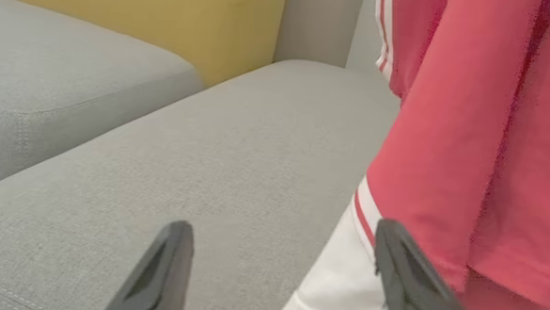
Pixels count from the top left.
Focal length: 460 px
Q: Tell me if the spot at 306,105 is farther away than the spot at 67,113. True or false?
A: True
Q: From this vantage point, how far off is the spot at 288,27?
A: About 133.2 centimeters
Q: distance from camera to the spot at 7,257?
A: About 41.5 centimeters
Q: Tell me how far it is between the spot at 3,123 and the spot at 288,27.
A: About 83.1 centimeters
